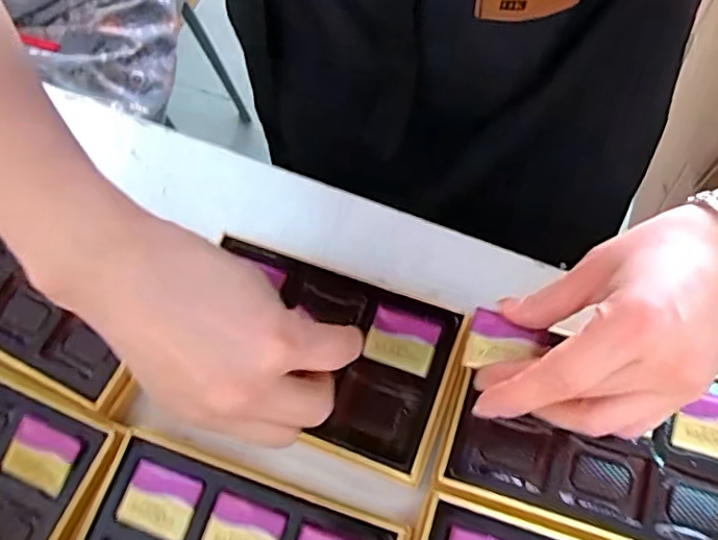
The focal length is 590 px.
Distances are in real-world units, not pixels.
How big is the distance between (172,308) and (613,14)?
0.317 meters

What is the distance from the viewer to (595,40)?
0.377 m

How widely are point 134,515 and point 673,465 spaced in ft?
0.944

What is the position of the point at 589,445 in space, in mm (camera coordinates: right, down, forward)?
(125, 95, 315)

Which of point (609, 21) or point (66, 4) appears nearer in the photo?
point (609, 21)

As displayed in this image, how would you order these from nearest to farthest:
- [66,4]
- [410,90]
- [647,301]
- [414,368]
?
[647,301] < [414,368] < [410,90] < [66,4]

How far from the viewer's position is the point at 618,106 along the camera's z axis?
41.9 centimetres

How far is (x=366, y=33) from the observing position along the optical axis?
39.6 centimetres

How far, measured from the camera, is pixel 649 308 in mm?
223

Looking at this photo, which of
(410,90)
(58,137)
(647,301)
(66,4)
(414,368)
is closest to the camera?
(647,301)

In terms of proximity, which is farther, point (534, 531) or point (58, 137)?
point (534, 531)

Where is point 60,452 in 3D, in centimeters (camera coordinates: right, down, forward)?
(-16.6, 10.2, 32.9)

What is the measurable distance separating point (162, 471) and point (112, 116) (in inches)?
10.31

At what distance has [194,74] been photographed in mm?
1332

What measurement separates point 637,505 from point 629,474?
0.049ft

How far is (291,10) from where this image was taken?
1.401 feet

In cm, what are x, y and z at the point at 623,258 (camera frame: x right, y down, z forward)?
(11.6, -0.5, 25.6)

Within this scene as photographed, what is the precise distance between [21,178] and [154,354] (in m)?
0.085

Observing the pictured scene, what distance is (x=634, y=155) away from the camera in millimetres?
455

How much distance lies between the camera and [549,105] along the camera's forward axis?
1.361 feet

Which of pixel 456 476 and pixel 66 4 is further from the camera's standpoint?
pixel 66 4

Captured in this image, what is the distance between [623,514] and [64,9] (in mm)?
798

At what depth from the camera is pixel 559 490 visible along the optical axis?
1.007 feet
